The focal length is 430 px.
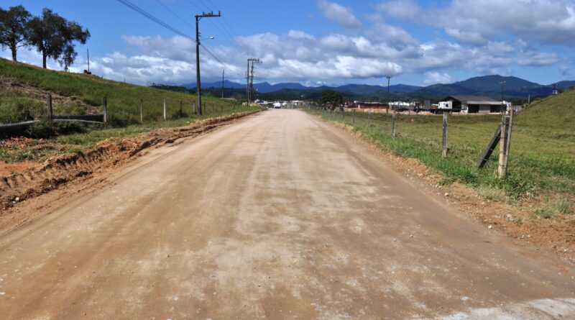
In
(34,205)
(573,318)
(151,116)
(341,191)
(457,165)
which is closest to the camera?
(573,318)

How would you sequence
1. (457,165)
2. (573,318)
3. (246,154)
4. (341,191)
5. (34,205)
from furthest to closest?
(246,154) → (457,165) → (341,191) → (34,205) → (573,318)

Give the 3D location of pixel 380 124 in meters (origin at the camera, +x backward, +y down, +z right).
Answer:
(-33.03, -2.78, 7.19)

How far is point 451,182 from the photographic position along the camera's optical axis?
8.48m

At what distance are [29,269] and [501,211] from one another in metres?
6.32

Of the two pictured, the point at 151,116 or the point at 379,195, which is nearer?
the point at 379,195

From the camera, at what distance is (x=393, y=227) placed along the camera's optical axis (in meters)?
5.76

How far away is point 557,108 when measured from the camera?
172ft

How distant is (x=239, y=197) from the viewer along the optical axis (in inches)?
278

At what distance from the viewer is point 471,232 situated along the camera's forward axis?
576 cm

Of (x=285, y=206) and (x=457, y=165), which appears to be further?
(x=457, y=165)

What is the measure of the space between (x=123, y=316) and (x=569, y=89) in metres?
73.2

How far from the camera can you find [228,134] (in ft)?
59.2

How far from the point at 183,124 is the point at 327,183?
16.0 m

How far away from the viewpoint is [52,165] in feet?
29.1

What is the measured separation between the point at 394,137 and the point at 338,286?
13.2m

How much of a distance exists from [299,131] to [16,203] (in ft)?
48.8

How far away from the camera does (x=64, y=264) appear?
169 inches

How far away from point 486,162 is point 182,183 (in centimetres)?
641

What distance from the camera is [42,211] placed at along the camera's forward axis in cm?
620

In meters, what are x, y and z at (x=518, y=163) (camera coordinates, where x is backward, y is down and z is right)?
(-11.23, 0.09, 6.07)

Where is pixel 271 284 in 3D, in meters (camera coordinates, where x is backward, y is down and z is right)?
(-4.00, 1.16, -0.15)

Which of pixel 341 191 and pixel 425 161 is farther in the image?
pixel 425 161
